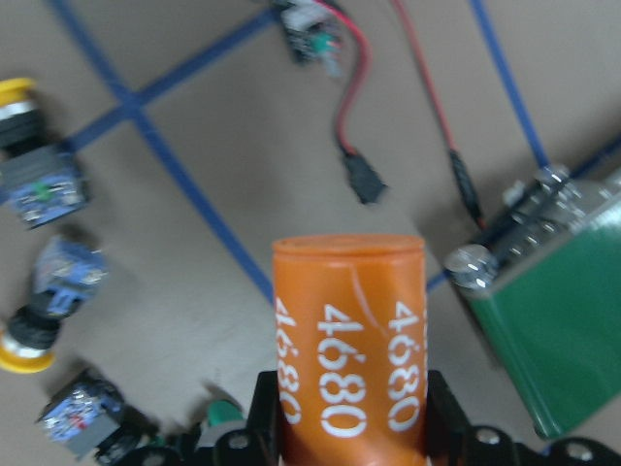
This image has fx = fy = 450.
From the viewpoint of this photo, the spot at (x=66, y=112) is 11 in away.
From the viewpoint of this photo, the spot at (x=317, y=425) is 5 in away.
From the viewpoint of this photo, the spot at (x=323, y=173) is 13 in away.
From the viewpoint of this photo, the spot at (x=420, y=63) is 13 in away.
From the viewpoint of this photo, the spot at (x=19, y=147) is 10 in away.
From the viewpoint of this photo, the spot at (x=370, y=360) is 5 in away.
